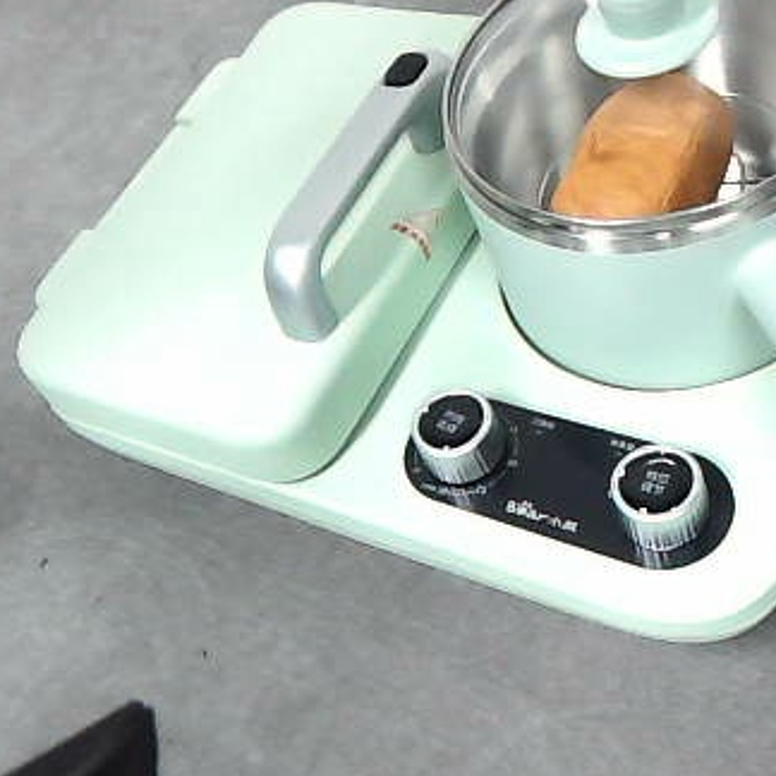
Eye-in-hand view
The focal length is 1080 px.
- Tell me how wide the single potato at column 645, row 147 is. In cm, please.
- roughly 5.2 centimetres
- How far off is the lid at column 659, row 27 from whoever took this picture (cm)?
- About 35.3 centimetres.
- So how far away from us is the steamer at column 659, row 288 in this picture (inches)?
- The camera is 14.5 inches from the steamer at column 659, row 288.
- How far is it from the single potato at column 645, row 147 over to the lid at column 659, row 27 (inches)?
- Roughly 1.5 inches in a straight line.
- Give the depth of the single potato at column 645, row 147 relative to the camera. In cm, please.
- Estimated at 37.4 centimetres.
